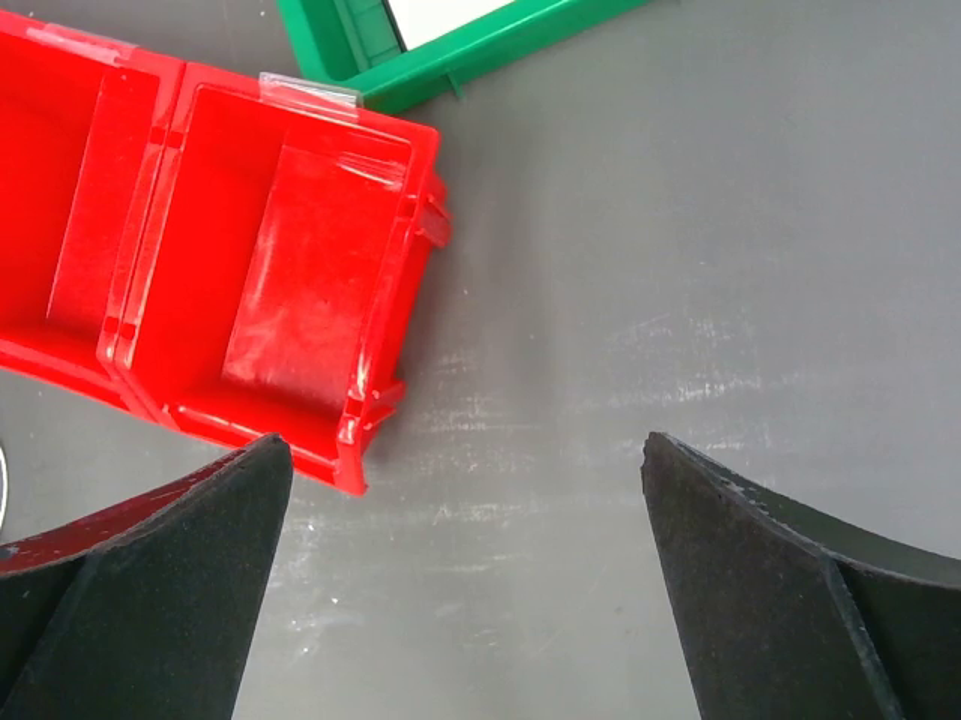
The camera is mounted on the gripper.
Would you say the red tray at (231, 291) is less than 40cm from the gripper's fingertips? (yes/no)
Yes.
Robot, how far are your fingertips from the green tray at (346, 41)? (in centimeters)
It's 25.9cm.
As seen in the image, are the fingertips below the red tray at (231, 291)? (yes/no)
Yes.
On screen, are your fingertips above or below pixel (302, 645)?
In the image, the fingertips are above pixel (302, 645).
